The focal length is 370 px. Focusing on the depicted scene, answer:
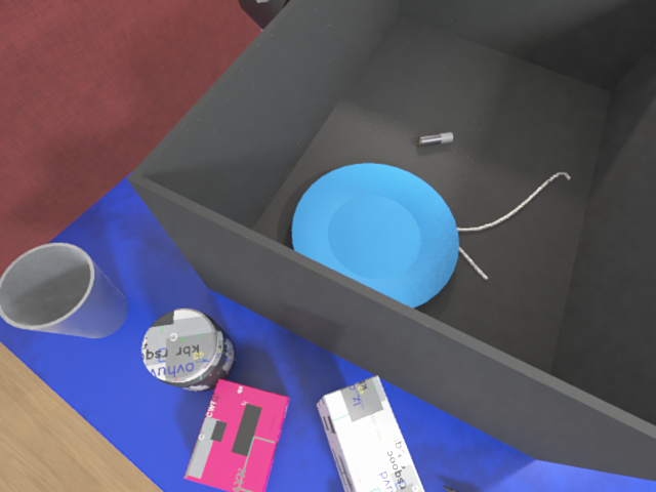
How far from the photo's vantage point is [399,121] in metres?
0.561

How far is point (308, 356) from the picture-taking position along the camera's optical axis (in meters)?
0.409

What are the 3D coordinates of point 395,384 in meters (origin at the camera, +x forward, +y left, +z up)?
(0.395, -0.072, -0.149)

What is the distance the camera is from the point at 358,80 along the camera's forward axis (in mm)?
593

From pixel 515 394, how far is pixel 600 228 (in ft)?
1.079

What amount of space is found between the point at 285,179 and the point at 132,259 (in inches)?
8.50

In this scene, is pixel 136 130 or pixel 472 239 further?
pixel 136 130

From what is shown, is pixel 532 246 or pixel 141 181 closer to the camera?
pixel 141 181

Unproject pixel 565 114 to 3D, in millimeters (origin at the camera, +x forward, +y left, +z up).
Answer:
(587, -380, 211)

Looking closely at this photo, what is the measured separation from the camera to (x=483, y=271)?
18.19 inches

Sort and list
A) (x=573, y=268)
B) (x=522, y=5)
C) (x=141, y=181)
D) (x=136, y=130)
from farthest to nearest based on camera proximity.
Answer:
(x=136, y=130)
(x=522, y=5)
(x=573, y=268)
(x=141, y=181)

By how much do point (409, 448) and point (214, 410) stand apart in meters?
0.199

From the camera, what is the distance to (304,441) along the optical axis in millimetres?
373

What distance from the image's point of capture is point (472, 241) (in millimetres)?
479

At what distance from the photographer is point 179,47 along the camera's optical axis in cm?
74.4

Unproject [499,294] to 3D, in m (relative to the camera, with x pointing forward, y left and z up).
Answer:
(0.450, -0.210, -0.060)

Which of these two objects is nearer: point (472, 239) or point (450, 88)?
point (472, 239)

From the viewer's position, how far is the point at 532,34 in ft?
1.964

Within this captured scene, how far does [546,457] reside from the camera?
346 millimetres

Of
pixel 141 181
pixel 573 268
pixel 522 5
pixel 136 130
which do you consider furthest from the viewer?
pixel 136 130

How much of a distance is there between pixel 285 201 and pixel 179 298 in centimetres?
17.8

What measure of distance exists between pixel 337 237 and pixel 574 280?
29.8 centimetres

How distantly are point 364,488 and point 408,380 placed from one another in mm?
142
